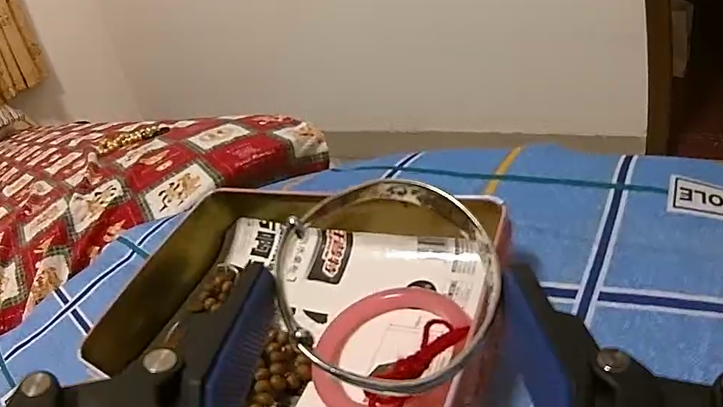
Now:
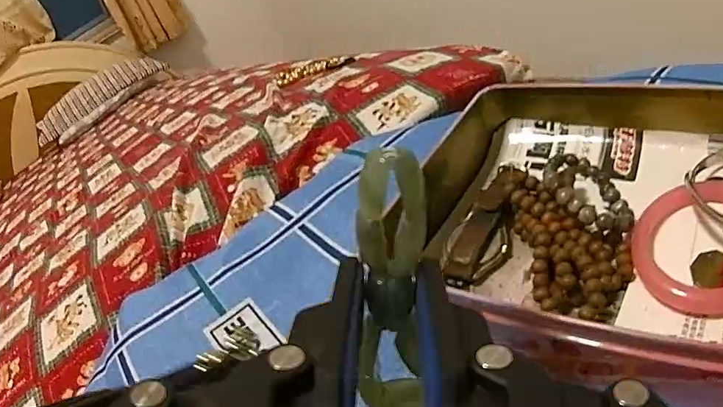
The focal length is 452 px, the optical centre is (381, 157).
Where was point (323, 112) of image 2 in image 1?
[119, 191]
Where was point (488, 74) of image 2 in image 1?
[273, 152]
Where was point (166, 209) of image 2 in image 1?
out of view
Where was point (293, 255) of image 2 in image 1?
[64, 337]
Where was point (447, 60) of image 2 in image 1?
[242, 135]
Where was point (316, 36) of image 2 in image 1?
[164, 88]
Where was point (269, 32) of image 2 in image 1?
[123, 81]
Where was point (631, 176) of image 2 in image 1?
[336, 278]
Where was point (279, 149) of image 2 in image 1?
[79, 227]
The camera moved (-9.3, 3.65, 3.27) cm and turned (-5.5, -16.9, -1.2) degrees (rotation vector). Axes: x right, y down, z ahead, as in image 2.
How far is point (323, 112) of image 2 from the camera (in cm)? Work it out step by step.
Match in image 1: (119, 191)
Lens distortion: too large to triangulate
Estimated depth ~ 49.4 cm
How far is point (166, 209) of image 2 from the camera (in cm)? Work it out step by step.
Match in image 1: out of view, so can't triangulate
Estimated depth ~ 43.9 cm
